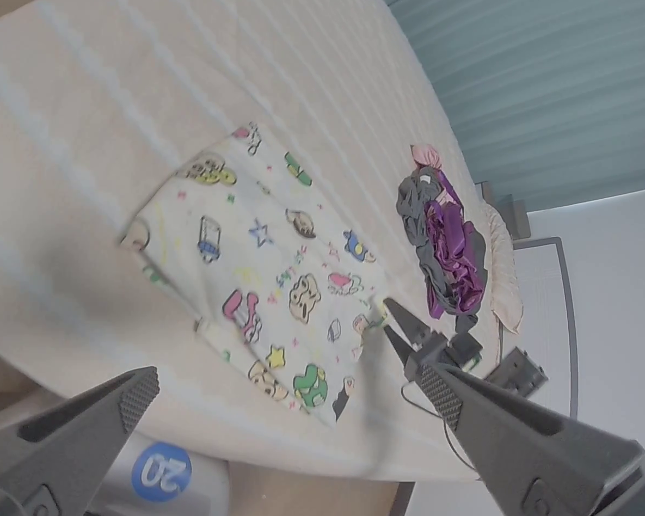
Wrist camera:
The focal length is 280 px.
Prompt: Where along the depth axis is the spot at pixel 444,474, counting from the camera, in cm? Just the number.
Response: 72.2

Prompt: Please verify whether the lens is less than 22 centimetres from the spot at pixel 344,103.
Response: no

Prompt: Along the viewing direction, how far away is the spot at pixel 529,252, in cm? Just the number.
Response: 170.9

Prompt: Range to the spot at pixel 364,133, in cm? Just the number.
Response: 51.1

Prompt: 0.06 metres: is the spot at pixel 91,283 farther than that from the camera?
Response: yes

